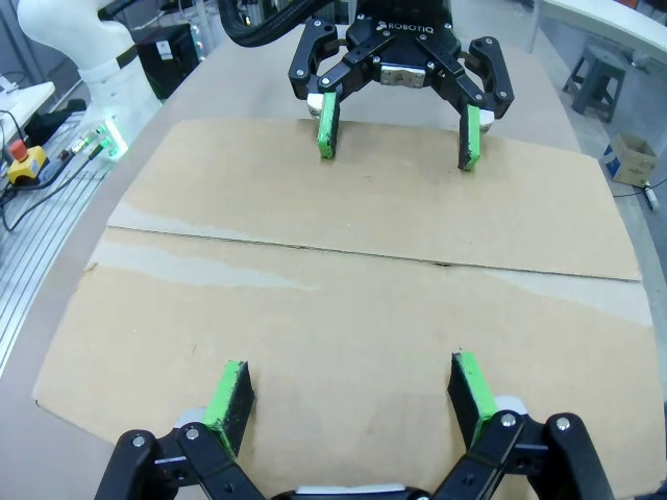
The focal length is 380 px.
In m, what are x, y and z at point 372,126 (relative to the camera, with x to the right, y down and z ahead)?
(0.027, -0.093, 0.256)

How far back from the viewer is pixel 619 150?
1.51 m

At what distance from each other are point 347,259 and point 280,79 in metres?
0.41

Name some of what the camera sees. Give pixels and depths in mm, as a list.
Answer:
- tape strip (210, 271): 192 mm

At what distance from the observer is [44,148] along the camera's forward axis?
68.4 cm

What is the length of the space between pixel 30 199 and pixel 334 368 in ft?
2.51

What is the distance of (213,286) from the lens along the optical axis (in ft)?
0.61

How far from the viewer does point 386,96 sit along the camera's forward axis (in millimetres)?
463

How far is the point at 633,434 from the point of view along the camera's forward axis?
121 millimetres

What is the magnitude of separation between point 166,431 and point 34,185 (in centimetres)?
72.9

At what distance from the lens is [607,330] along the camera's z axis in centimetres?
15.9

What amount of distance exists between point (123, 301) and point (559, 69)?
9.362ft

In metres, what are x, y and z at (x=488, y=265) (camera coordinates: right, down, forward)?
(0.080, 0.004, 0.186)

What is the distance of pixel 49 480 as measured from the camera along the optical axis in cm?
20.4

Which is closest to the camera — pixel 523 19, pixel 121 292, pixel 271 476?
pixel 271 476

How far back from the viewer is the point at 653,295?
1.19 meters

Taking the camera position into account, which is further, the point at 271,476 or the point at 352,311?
the point at 352,311

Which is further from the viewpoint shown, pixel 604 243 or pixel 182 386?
pixel 604 243
